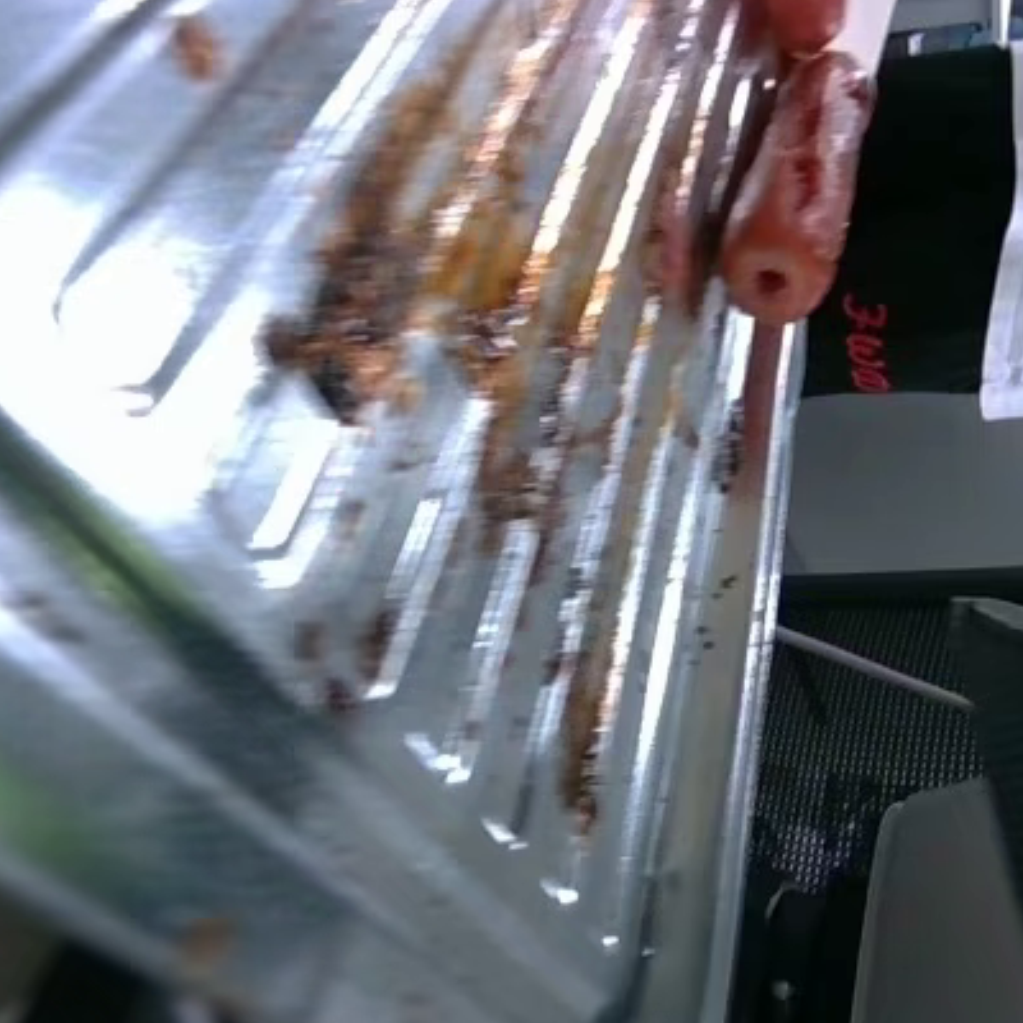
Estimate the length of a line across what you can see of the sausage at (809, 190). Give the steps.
Physical size ≈ 1.9 cm
Opposite edges: (746, 173), (850, 201)
Size in pixels = √((850 − 746)² + (201 − 173)²) = 108 px
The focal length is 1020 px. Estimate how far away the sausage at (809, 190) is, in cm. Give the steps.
Depth = focal length × physical size ÷ size in pixels = 1020 × 1.9 ÷ 108 = 17.9 cm
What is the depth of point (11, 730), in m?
0.077
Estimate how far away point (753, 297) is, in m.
0.177
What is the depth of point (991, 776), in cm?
9.4
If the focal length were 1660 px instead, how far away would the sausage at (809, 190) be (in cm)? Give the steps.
Depth = focal length × physical size ÷ size in pixels = 1660 × 1.9 ÷ 108 = 29.2 cm
